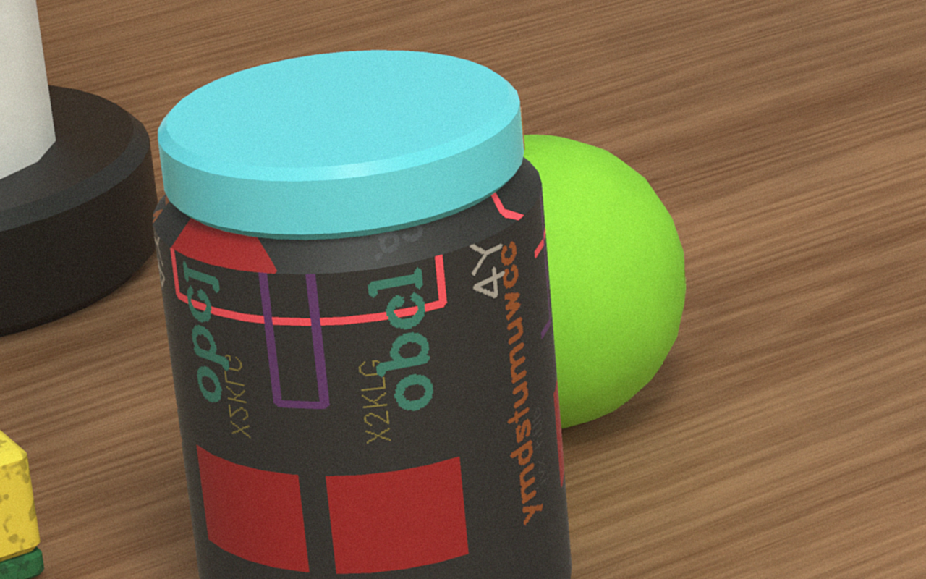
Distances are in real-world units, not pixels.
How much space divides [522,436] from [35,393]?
0.663 feet

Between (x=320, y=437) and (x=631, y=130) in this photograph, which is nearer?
(x=320, y=437)

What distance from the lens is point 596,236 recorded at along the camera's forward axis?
0.703m

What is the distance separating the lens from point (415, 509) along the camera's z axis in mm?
612

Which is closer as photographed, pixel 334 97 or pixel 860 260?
pixel 334 97

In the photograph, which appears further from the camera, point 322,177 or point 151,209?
point 151,209

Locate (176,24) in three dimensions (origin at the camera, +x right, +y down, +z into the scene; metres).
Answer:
(-0.100, -0.092, 1.065)

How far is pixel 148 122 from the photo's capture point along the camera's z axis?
38.24 inches

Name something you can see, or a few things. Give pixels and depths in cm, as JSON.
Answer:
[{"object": "jar", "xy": [362, 323], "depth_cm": 59.5}]

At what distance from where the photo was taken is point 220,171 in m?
0.595

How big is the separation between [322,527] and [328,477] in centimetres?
1.2

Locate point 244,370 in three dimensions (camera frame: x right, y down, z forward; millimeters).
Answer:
(-43, 16, 606)

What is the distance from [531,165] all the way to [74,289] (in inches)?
8.87

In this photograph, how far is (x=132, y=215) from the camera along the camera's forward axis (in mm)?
840

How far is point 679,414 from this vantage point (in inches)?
29.17

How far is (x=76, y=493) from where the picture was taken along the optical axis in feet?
2.388

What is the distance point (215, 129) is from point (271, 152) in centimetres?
2.0

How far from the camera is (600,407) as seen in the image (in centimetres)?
71.9
